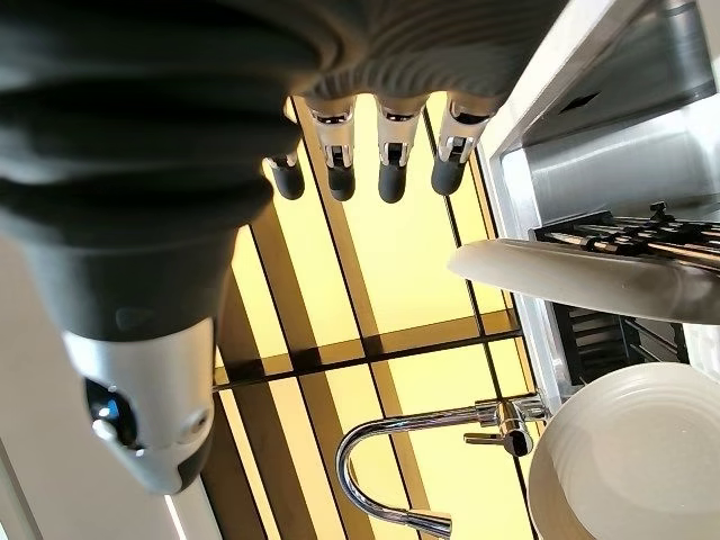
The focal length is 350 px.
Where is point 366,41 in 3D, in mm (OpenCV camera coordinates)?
(4, -45, 65)

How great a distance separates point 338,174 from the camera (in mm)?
174

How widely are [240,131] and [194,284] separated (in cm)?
2.6

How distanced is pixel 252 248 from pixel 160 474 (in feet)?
2.908

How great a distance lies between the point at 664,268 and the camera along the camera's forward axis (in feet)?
0.632

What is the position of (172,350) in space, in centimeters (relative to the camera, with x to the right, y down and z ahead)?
(-3.1, 1.1, 6.5)

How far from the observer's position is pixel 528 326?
1.871ft

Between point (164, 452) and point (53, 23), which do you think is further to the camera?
point (164, 452)

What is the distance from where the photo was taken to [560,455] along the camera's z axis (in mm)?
376

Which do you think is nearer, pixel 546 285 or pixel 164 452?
pixel 164 452

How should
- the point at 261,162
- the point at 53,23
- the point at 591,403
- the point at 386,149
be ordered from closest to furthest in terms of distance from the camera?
the point at 53,23 → the point at 261,162 → the point at 386,149 → the point at 591,403

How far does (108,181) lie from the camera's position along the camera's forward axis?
48 mm

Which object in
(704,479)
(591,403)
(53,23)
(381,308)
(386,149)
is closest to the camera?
(53,23)

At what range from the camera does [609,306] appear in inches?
6.91

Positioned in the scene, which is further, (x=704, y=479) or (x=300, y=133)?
(x=704, y=479)

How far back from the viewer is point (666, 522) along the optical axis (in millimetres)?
306

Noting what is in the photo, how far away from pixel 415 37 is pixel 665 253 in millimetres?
238

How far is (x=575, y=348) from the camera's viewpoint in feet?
1.596

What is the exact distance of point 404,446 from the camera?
97.3cm

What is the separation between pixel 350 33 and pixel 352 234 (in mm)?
823

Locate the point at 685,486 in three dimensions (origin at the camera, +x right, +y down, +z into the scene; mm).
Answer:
(298, 174, 305)

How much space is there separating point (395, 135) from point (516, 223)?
0.482 meters

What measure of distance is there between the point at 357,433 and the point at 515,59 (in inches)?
28.78
